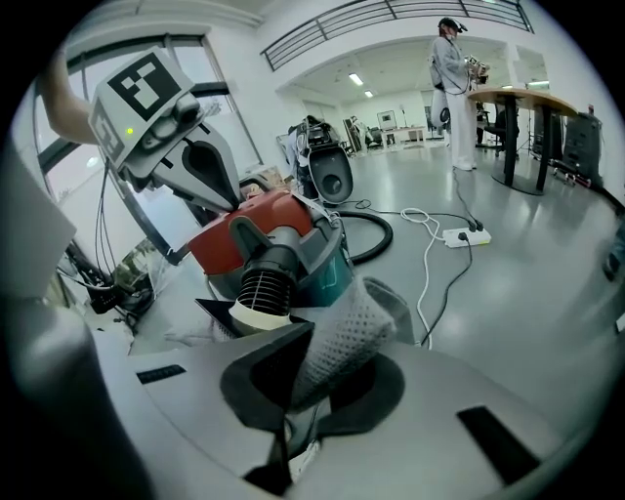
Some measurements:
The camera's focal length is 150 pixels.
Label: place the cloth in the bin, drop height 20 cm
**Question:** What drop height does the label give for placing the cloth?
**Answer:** The label gives a drop height of 20 cm.

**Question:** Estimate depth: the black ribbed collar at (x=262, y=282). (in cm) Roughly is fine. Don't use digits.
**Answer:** thirteen centimetres

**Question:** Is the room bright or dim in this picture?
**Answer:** The room is bright, with daylight from the windows and ceiling lights on in the back.

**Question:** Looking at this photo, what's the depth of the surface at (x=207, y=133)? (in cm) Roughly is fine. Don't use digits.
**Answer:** twelve centimetres

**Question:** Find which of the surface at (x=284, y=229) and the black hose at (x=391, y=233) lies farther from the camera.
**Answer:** the black hose at (x=391, y=233)

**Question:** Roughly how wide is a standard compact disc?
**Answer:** A standard compact disc is about 12 centimetres across.

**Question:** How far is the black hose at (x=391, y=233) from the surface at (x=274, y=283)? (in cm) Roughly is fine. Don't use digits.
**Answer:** sixty-four centimetres

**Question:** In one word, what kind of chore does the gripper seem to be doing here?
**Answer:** Cleaning

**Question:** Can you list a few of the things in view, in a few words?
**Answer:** Grey cloth, red machine, power strip, round table, person

